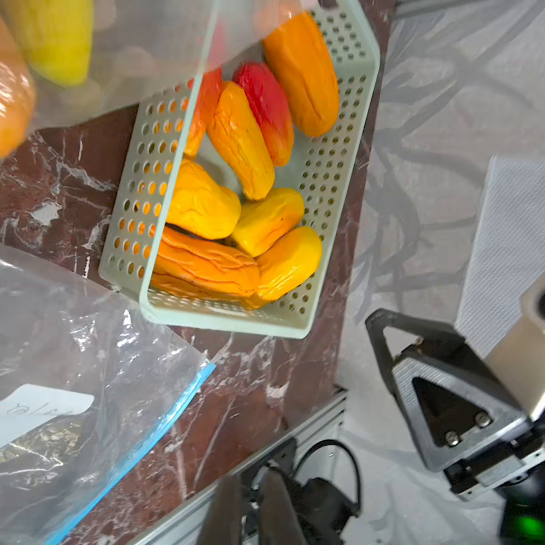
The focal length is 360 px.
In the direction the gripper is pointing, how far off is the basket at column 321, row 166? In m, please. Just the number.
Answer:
0.418
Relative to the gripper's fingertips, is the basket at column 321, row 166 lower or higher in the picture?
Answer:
higher
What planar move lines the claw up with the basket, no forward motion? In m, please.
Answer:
right 0.092; up 0.016
